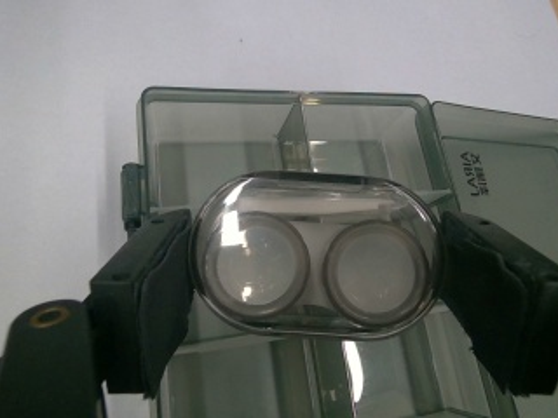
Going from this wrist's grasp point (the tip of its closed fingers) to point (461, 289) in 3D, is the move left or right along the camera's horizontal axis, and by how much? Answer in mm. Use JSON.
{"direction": "right", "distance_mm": 32}

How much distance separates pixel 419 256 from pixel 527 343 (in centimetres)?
2.7

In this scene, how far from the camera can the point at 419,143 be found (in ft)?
0.61

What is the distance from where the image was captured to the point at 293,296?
0.08 m

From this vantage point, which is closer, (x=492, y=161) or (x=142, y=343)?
(x=142, y=343)

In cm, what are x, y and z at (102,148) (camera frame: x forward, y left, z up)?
(17.7, 8.2, 2.8)

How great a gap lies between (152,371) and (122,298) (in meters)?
0.02

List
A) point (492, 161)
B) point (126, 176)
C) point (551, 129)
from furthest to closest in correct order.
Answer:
1. point (551, 129)
2. point (492, 161)
3. point (126, 176)

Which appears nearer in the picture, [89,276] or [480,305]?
[480,305]

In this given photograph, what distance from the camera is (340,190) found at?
0.09 m

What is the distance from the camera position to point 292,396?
0.16 meters

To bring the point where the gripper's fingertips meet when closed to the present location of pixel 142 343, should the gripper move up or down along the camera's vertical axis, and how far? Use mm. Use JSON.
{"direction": "down", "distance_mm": 17}

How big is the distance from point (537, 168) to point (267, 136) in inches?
6.40

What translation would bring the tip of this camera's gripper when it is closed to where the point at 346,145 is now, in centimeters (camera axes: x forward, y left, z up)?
(9.4, -2.7, 4.1)

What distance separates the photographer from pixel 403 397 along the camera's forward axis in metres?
0.18

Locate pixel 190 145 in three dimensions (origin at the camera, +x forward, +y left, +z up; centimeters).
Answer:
(18.6, 4.3, 3.1)

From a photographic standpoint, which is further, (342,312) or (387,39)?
(387,39)

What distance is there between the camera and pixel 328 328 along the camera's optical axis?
8.2 centimetres

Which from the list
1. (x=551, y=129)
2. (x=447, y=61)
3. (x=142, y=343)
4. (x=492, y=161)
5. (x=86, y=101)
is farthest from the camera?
(x=447, y=61)

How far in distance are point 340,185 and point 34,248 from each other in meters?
0.14

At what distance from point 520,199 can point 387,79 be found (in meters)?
0.10

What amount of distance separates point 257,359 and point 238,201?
4.04 inches

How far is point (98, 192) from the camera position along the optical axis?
0.17 m

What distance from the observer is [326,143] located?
20.5 centimetres

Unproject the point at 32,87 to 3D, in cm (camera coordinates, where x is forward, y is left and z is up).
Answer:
(17.7, 11.6, 5.7)

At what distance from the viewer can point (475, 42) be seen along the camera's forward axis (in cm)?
26.2

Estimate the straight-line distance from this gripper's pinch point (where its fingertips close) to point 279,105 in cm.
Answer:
7.3
